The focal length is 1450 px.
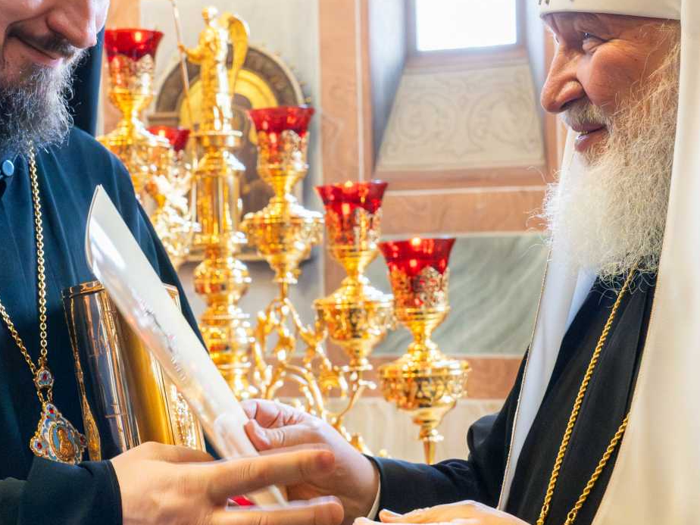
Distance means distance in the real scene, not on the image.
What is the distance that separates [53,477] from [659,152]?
97cm

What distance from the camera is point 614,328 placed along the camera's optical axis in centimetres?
221

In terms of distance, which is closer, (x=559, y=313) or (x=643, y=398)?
(x=643, y=398)

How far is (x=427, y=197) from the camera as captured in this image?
977 cm

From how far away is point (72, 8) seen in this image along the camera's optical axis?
7.82ft

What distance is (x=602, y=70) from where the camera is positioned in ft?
7.01

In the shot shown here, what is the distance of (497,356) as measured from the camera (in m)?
9.45

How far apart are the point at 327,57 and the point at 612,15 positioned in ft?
26.2

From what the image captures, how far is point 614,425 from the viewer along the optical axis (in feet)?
6.88

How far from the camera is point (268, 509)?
1763 millimetres

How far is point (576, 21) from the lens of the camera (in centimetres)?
217

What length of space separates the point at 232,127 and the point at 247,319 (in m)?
0.63

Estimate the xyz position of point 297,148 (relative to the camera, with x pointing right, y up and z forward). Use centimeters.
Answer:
(-15, 32, 407)

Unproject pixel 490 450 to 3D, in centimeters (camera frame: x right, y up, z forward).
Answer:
(24, -32, 252)

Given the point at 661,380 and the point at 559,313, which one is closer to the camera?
the point at 661,380

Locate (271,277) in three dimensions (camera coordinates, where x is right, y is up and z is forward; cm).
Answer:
(-55, -10, 1026)

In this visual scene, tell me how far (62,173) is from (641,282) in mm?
1065

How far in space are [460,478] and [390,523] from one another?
668mm

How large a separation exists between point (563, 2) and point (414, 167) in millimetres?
7695

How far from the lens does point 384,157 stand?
9.97m
